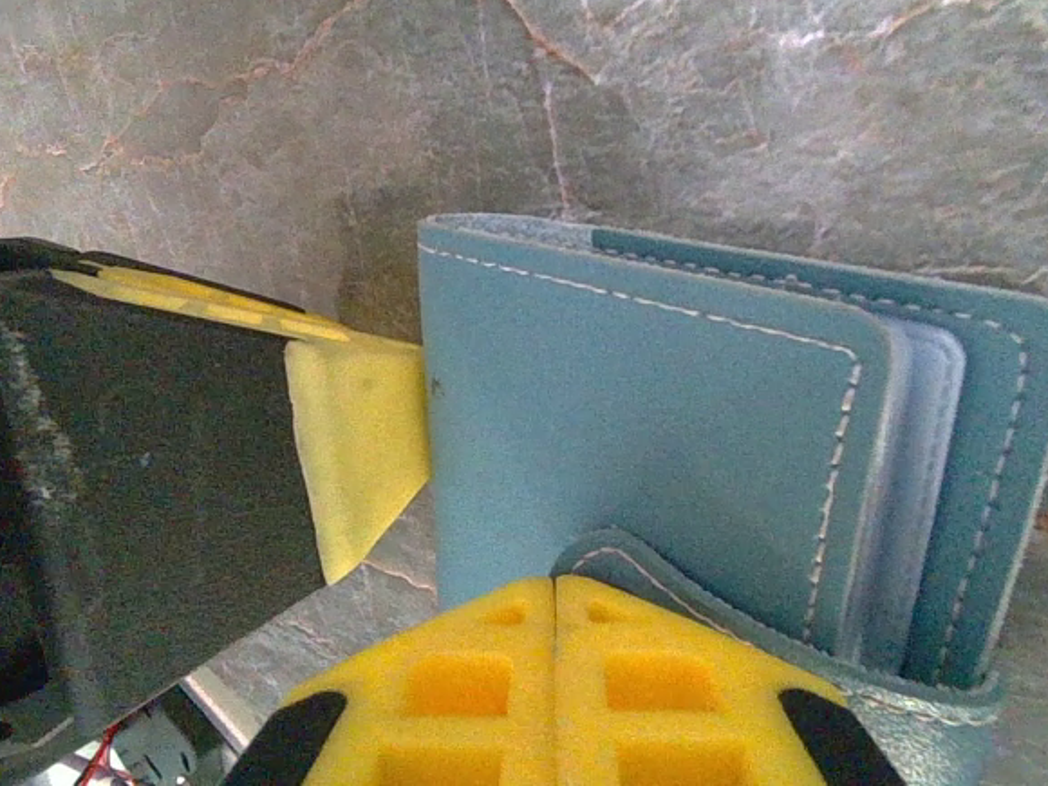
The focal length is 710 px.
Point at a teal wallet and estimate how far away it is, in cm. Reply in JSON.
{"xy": [823, 438], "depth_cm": 6.9}
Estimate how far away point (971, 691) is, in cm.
7.3
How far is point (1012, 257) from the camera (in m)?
0.072
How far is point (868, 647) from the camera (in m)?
0.076
